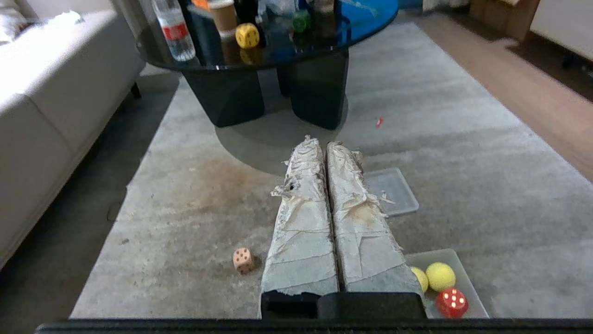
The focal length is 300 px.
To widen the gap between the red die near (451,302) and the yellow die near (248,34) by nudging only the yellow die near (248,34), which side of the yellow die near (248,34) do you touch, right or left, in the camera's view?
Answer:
right
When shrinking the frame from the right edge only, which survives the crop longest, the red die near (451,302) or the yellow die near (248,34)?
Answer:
the yellow die
